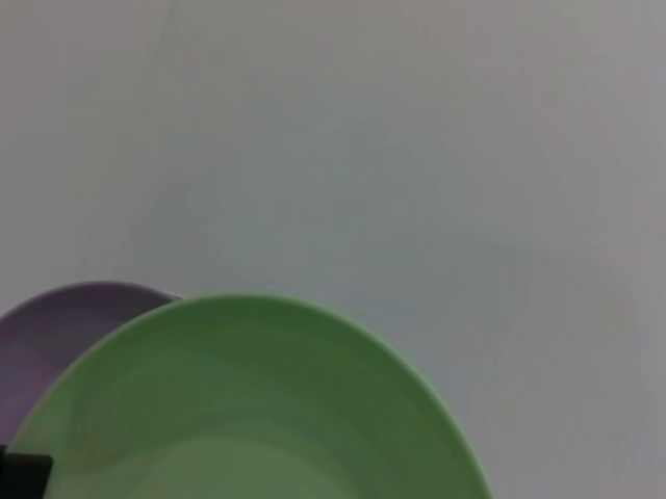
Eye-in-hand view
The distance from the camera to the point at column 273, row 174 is 21 in.
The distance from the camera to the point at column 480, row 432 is 19 in.
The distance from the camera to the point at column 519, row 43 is 21 in.
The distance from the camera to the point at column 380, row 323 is 20 in.
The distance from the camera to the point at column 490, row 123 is 21 in.
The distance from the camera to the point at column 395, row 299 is 20 in.
